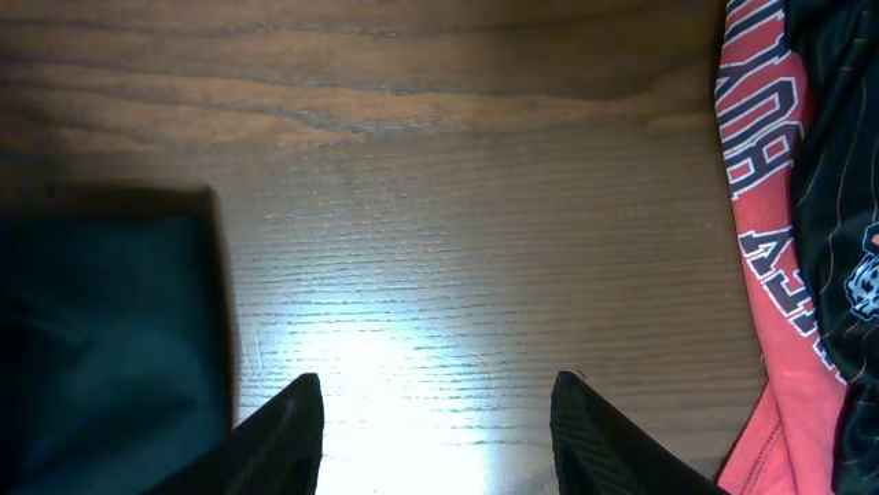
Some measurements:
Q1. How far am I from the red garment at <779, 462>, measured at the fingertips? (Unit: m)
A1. about 0.254m

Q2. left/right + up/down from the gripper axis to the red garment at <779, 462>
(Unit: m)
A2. right by 0.188m and down by 0.138m

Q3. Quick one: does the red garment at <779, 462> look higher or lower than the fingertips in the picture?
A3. lower

